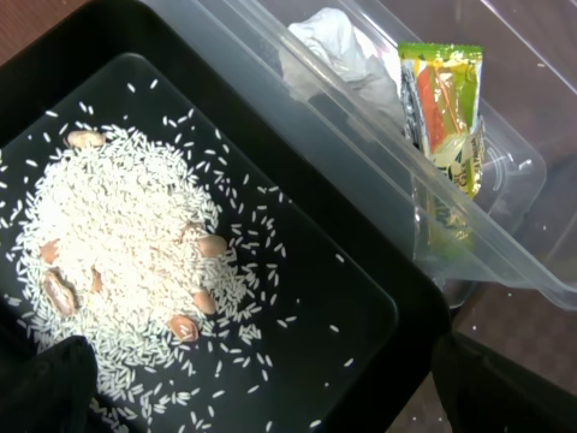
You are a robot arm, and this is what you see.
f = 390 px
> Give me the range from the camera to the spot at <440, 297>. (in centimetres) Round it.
It's roughly 22 centimetres from the lens.
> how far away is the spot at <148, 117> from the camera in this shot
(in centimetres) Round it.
Somewhere near 24 centimetres.
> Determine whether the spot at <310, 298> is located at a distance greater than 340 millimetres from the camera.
No
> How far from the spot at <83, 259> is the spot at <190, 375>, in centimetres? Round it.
roughly 9 centimetres
